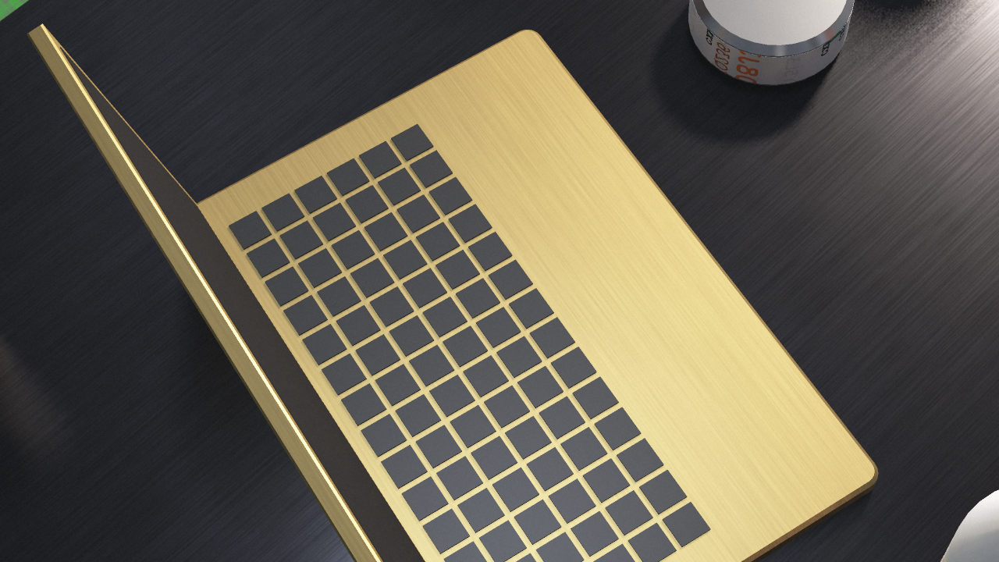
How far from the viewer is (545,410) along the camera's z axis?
0.903 m

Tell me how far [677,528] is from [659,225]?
0.160 m

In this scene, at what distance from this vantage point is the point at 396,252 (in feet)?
3.102

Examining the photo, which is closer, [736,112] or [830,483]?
[830,483]

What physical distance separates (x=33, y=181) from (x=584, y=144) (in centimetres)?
28.6

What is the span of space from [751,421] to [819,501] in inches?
1.98

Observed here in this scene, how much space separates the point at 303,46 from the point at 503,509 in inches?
11.47

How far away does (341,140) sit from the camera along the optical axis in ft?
3.210

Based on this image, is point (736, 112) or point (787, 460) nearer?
point (787, 460)

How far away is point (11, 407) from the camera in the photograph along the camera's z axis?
927 millimetres

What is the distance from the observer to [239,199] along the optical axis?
96.4 centimetres

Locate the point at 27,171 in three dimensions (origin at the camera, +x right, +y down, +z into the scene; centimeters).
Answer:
(-24.6, -5.7, 98.9)

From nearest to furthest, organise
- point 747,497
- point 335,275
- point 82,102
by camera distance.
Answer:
point 82,102 < point 747,497 < point 335,275

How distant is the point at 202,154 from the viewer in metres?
0.991

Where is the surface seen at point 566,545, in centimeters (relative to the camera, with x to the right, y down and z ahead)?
(3.1, 12.1, 87.1)

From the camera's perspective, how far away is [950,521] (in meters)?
0.885

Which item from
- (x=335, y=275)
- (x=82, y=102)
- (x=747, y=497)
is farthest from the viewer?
(x=335, y=275)

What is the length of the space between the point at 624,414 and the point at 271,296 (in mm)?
185

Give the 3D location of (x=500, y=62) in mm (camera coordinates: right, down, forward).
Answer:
(1, -115, 998)

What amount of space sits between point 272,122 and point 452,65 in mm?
100

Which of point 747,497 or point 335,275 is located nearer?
point 747,497

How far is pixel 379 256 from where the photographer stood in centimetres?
94.6

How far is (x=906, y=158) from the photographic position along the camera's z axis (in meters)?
0.977
